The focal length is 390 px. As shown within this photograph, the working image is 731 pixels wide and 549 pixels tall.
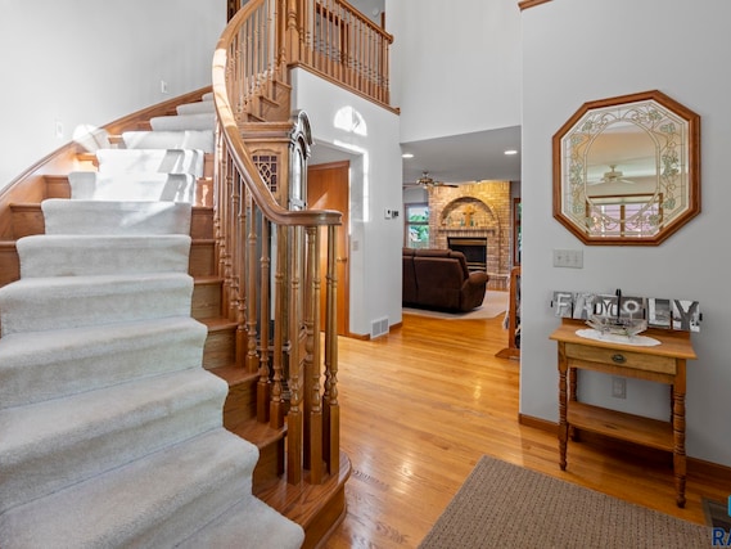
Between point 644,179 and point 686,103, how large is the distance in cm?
41

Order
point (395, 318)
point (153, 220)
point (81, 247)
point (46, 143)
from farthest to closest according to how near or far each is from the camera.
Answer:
point (395, 318) → point (46, 143) → point (153, 220) → point (81, 247)

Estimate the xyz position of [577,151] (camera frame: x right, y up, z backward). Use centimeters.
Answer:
(128, 74, -239)

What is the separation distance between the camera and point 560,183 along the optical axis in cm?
243

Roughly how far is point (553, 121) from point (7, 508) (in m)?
3.05

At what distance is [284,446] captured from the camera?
1692 mm

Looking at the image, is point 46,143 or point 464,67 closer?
point 46,143

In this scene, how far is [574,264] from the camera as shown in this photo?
7.89 ft

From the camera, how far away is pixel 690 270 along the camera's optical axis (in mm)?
2109

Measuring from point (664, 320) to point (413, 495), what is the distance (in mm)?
1603

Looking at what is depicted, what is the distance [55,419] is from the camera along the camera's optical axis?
1269 millimetres

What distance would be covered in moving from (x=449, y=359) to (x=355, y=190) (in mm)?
2221

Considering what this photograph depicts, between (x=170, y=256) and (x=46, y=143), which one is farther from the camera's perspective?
(x=46, y=143)

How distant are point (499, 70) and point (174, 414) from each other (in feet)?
15.2

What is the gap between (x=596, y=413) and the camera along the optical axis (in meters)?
2.23

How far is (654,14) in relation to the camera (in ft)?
7.10

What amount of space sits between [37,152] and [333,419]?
2.66m

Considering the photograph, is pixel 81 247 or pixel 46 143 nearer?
pixel 81 247

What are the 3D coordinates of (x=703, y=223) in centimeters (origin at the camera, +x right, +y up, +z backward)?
(176, 27, -207)

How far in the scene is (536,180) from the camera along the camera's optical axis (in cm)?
253

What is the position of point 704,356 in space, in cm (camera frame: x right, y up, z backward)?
(177, -43, -208)

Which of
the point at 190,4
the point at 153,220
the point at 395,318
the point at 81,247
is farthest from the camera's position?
the point at 395,318

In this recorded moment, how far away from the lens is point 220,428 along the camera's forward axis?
1.63 meters
